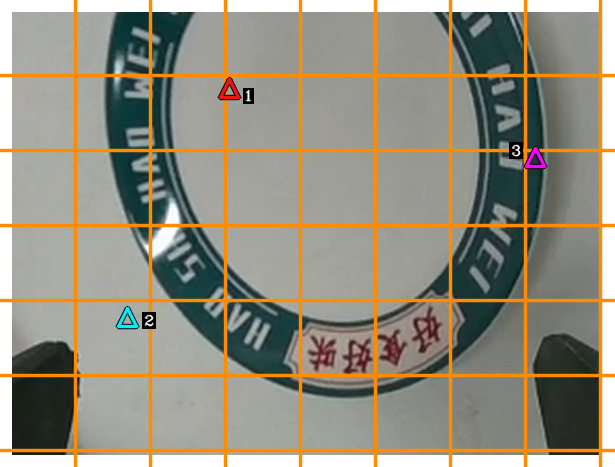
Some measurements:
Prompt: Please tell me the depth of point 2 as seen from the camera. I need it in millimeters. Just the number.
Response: 376

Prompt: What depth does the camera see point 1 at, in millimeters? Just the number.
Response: 306

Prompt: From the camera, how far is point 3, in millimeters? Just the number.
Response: 233

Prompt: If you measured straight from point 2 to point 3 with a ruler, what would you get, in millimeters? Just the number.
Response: 216

